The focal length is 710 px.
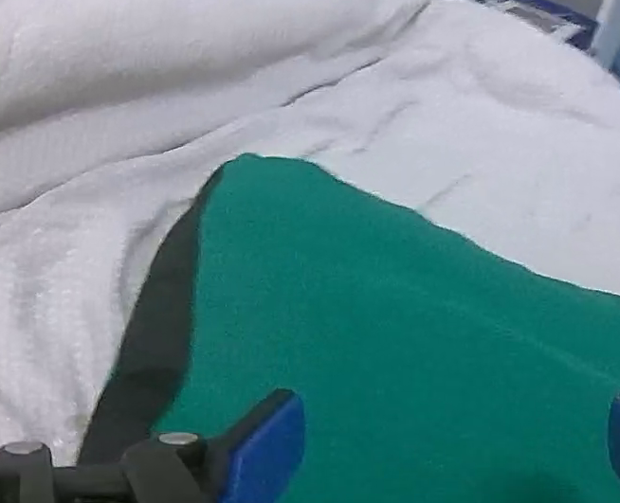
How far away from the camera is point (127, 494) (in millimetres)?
91

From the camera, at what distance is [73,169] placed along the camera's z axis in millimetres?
374

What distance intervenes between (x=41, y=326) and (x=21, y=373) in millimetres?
29

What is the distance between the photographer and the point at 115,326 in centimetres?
29.9

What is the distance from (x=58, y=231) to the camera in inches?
13.15

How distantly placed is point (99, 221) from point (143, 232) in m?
0.024

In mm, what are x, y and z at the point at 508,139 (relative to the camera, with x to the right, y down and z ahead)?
(148, -85, 512)

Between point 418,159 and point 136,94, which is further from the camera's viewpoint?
point 418,159

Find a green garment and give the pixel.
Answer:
[461, 347]

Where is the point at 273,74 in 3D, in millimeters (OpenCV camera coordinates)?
(-28, -123, 483)

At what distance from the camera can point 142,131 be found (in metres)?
0.410

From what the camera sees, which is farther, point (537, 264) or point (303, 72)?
point (303, 72)

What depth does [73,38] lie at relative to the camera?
36.6 centimetres

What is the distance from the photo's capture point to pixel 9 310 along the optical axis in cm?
28.5

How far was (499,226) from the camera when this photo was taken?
43.2 centimetres

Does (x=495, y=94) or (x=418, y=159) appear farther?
(x=495, y=94)

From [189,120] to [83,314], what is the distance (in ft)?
0.575

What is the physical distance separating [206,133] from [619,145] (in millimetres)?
326
